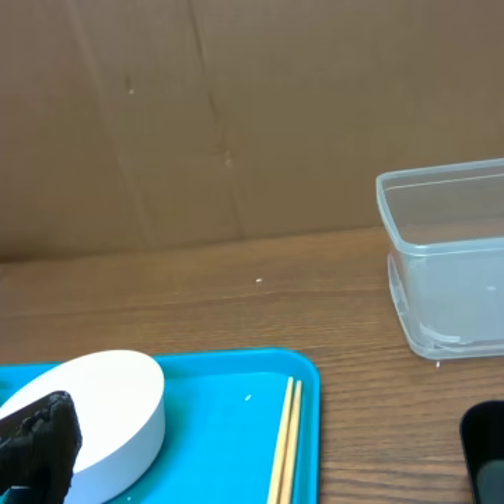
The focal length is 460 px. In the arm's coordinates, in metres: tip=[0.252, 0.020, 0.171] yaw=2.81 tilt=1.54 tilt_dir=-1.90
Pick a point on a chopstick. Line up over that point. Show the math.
Chopstick: at (289, 426)
Where the gripper would land: below the image
Gap right in the image ~ -0.031 m
Gap up in the image ~ 0.164 m
Image right, in the arm's axes = (cos(yaw), sin(yaw)) = (cos(2.81), sin(2.81)) = (-0.946, 0.326)
Image up, in the arm's axes = (-sin(yaw), cos(yaw)) = (-0.326, -0.946)
Move = gap right * image right + gap up * image up = -0.031 * (-0.946, 0.326) + 0.164 * (-0.326, -0.946) = (-0.024, -0.165) m
Goal = tip + move = (0.252, 0.020) + (-0.024, -0.165) = (0.228, -0.145) m
Distance to move = sqrt((-0.024)**2 + (-0.165)**2) = 0.167 m
Lined up to begin with (within 0.02 m)? 0.167 >= 0.02, so no
